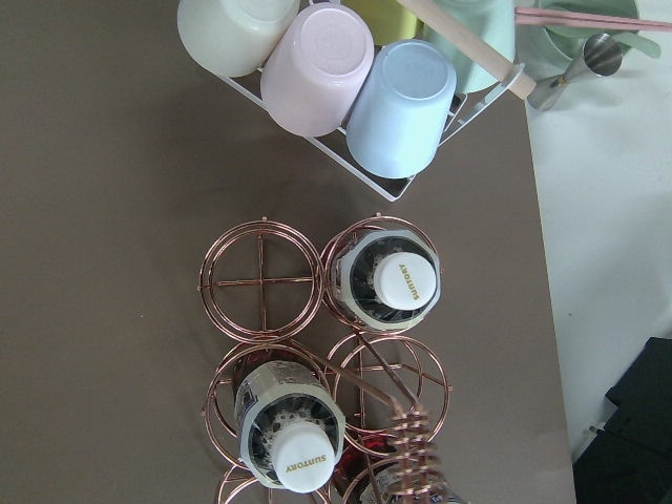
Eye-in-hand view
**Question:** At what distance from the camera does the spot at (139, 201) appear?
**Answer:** 0.442 m

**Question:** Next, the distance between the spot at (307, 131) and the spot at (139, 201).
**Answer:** 0.174 m

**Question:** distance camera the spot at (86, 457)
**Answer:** 0.422 m

